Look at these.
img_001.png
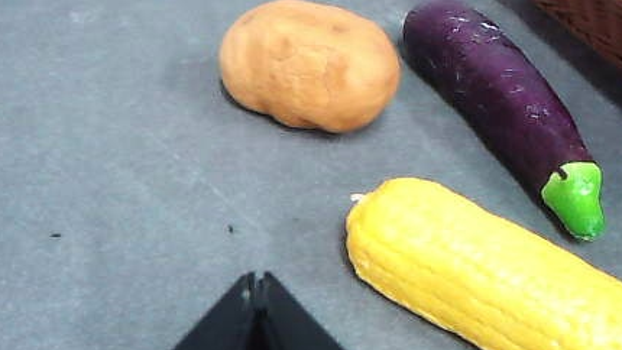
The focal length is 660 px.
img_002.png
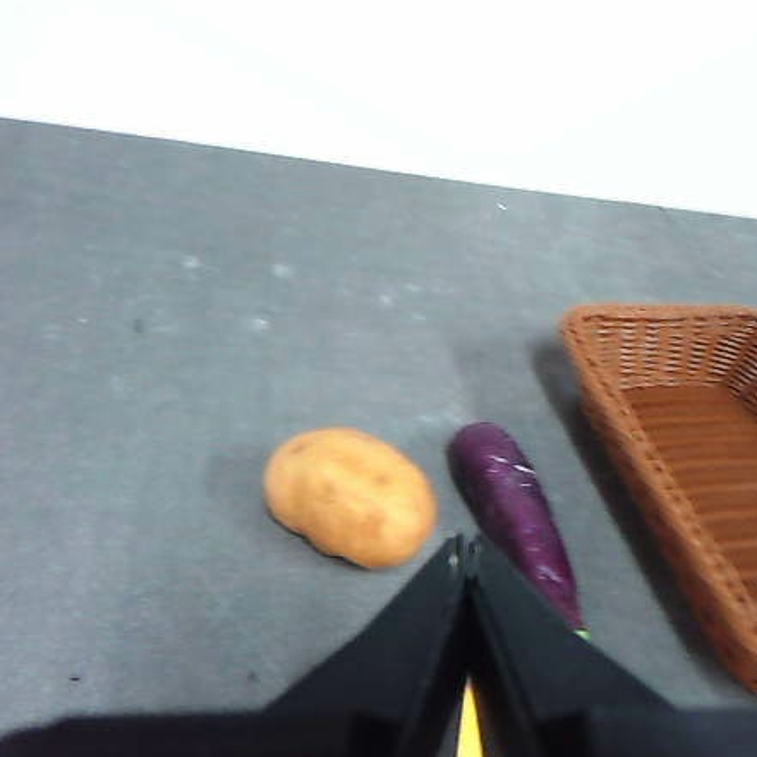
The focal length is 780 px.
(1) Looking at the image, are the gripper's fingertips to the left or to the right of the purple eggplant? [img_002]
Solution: Left
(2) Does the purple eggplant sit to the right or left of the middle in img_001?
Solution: Right
